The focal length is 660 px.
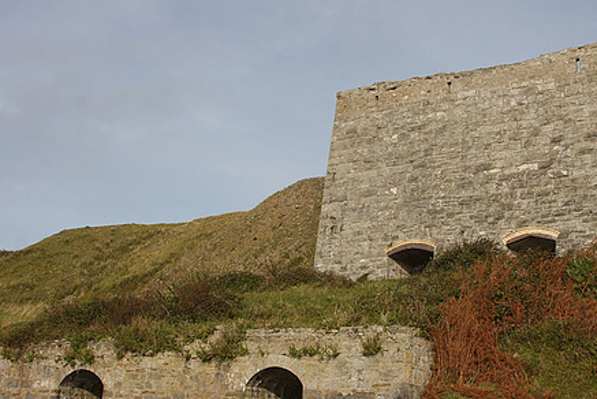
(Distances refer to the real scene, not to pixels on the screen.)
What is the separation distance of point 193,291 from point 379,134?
9254 mm

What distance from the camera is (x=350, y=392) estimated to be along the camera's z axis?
11.9m

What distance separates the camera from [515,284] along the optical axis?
45.3 ft

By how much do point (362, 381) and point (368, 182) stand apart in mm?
10870

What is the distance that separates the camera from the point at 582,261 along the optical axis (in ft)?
47.1

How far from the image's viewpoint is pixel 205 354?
43.3ft

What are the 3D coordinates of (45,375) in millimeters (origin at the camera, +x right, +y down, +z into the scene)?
(-5507, 3844, 14753)

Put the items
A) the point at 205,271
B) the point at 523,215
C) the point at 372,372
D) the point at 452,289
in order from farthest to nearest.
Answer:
1. the point at 205,271
2. the point at 523,215
3. the point at 452,289
4. the point at 372,372

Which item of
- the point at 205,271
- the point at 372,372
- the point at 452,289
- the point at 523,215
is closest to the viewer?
the point at 372,372

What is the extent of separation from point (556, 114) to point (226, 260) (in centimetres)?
1389

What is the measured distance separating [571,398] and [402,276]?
384 inches

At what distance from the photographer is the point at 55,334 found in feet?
51.7

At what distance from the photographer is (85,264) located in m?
31.8

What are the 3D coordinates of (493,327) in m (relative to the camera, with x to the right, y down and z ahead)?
(3.94, 2.58, 13.02)

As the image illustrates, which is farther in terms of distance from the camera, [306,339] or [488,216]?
[488,216]

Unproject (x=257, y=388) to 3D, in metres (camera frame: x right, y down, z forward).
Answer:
(-0.80, 3.73, 13.00)

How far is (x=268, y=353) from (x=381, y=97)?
1271cm

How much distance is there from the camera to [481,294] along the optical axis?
1367 cm

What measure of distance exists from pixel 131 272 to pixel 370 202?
12.8m

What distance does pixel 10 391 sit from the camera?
15.0 m

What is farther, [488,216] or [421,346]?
[488,216]

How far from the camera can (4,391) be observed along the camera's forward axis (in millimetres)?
15097

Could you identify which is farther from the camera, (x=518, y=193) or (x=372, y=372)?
(x=518, y=193)
